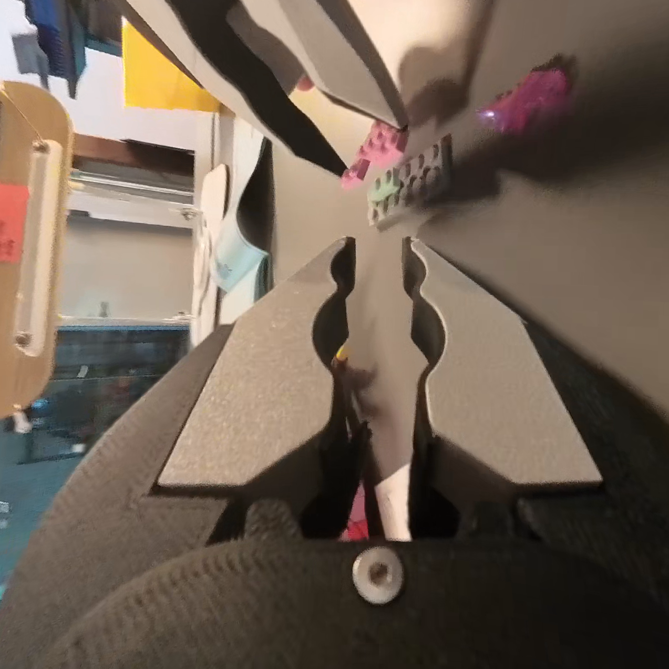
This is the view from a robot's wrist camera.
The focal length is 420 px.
Q1. What's the distance to point 483,132 from the camera position? (Unit: cm)
A1. The camera is 11.8 centimetres from point 483,132.

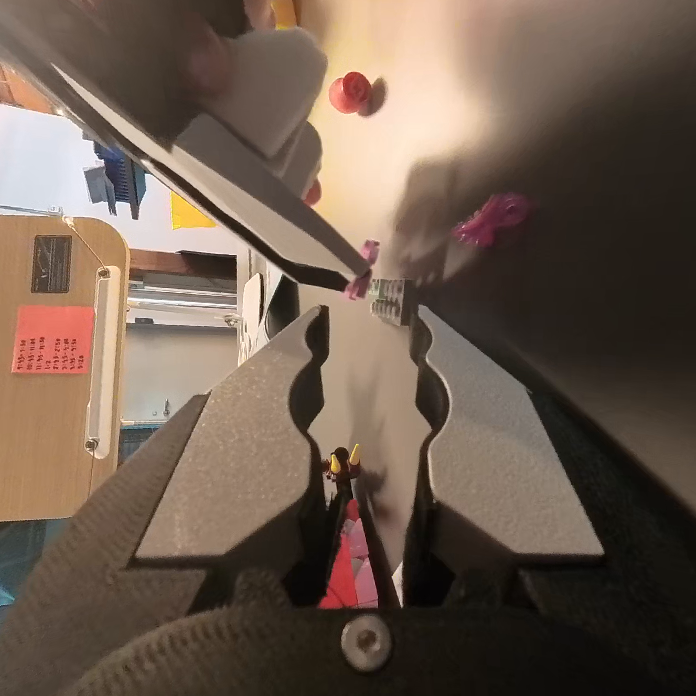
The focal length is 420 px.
Q2. What's the distance to point 383,452 from the camera position? (Unit: cm)
A2. The camera is 18.2 centimetres from point 383,452.

